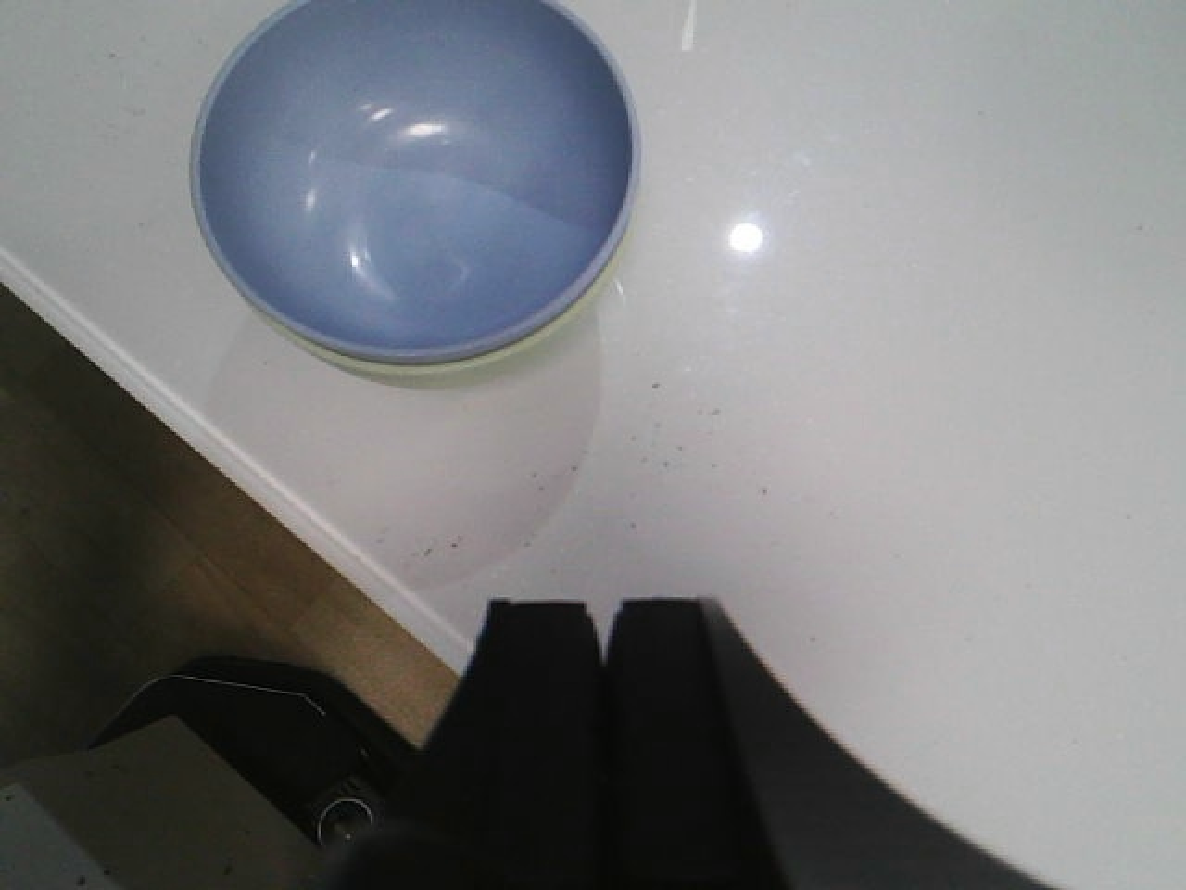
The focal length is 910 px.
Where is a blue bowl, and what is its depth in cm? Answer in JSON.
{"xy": [419, 165], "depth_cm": 33.9}
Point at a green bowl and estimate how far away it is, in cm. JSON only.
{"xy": [466, 368], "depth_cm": 26.9}
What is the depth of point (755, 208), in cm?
35.7
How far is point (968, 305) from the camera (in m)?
0.340
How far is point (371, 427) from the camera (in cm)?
32.7
